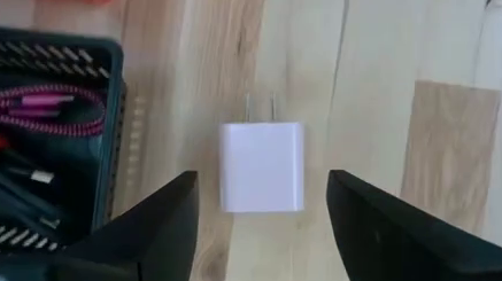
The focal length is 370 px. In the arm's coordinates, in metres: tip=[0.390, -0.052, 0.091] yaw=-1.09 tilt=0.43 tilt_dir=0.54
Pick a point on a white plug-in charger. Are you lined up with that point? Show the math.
White plug-in charger: pixel (262, 157)
Going straight down, the gripper lands at: (259, 175)
Gap right in the image ≈ 0.001 m
Gap up in the image ≈ 0.008 m
Image right, in the arm's axes = (cos(yaw), sin(yaw)) = (cos(-1.09), sin(-1.09)) = (0.462, -0.887)
Image up, in the arm's axes = (-sin(yaw), cos(yaw)) = (0.887, 0.462)
Move = gap right × image right + gap up × image up = 0.001 × (0.462, -0.887) + 0.008 × (0.887, 0.462) = (0.008, 0.003) m
Target = tip + move = (0.390, -0.052) + (0.008, 0.003) = (0.398, -0.049) m
Distance to move = √(0.008² + 0.003²) = 0.009 m
Lined up (within 0.02 m)? 0.009 < 0.02, so yes
